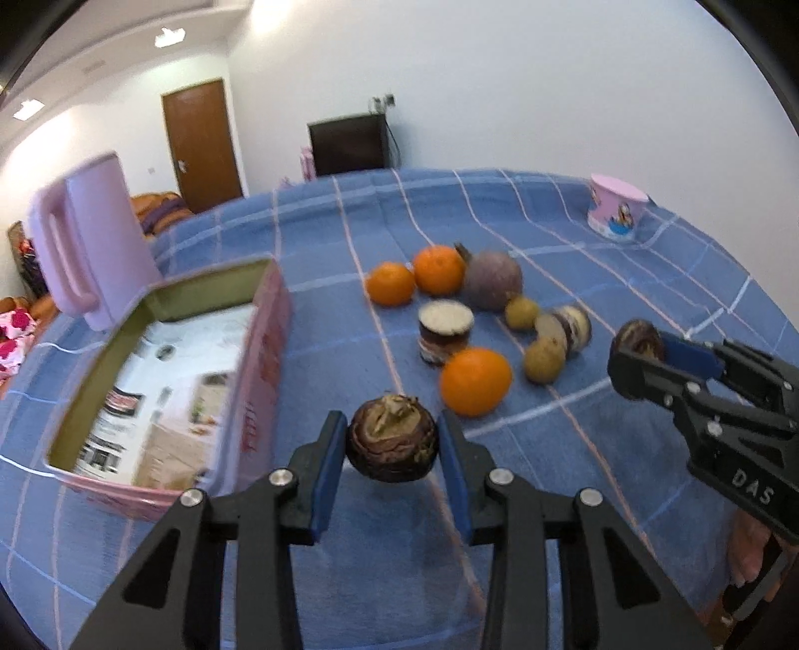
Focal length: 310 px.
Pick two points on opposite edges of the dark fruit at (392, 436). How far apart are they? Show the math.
Real size ~ 3.4 cm
Edges: (392, 394), (392, 482)
Apparent size = 482 - 394 = 88 px
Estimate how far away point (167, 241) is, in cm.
36.3
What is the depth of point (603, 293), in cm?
24.1
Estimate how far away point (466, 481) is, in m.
0.08
